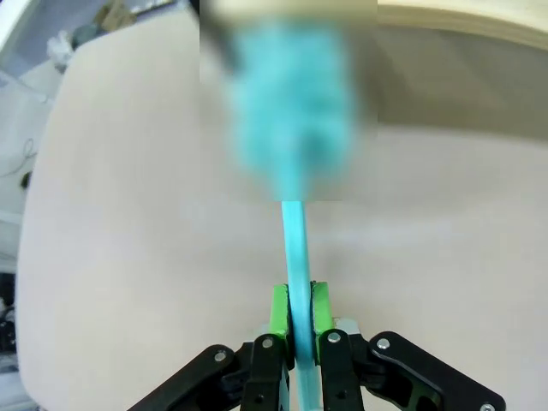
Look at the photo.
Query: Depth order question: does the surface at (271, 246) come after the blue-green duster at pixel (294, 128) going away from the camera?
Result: yes
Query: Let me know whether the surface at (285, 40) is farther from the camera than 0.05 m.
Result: yes
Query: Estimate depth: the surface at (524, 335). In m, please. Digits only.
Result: 0.209
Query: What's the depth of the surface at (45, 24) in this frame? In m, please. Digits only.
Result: 1.862
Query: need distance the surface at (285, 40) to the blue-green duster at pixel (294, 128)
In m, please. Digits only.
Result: 0.042
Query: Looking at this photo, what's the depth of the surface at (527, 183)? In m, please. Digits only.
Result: 0.233
